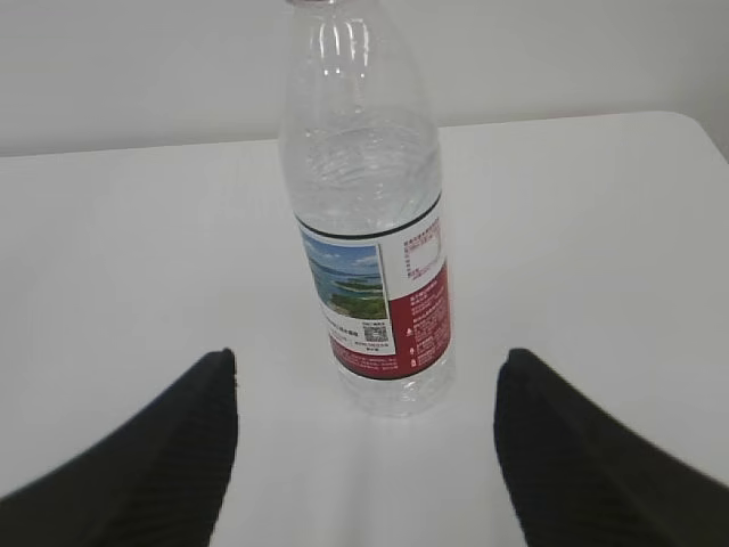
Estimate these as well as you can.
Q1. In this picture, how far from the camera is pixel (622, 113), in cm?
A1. about 50.7 cm

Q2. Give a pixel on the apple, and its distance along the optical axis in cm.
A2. not visible

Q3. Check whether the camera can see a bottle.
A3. yes

